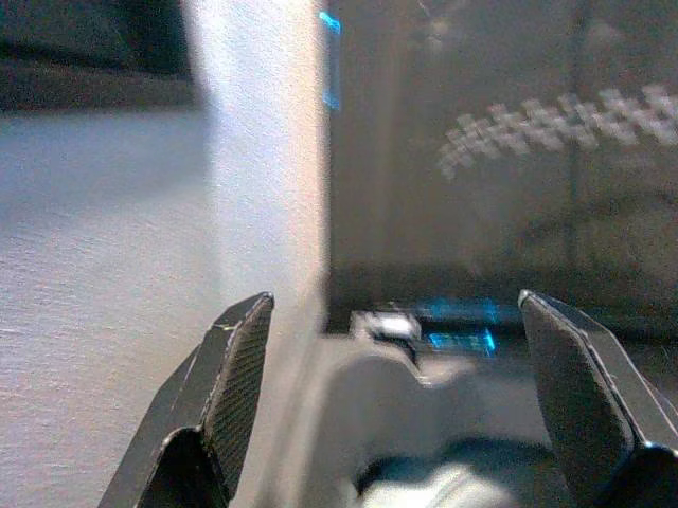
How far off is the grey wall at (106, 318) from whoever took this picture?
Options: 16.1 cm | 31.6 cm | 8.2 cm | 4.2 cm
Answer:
31.6 cm
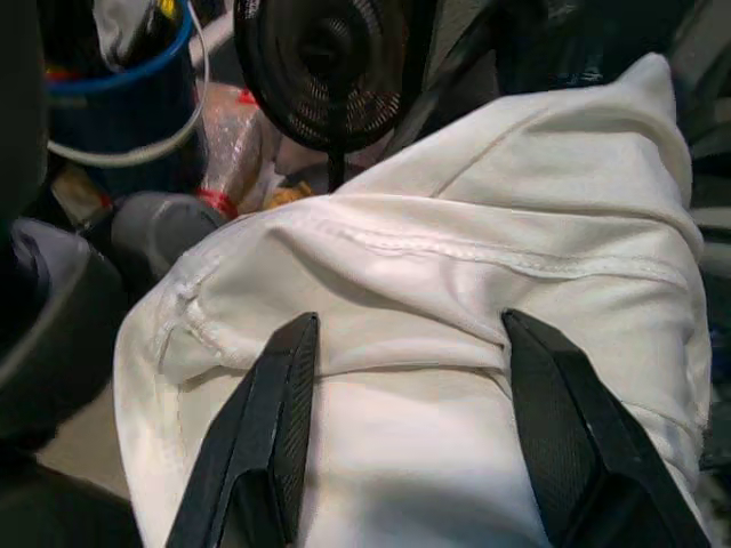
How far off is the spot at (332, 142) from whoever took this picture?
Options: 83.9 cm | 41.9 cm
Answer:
83.9 cm
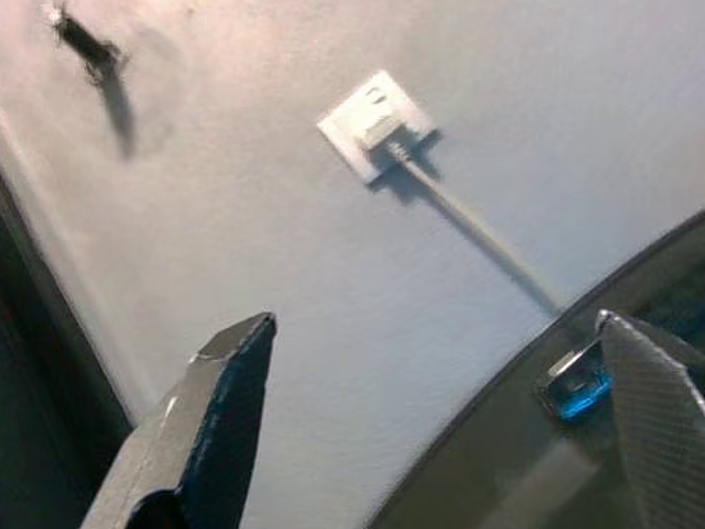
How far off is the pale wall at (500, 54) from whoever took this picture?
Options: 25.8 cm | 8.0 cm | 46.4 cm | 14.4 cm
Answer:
46.4 cm
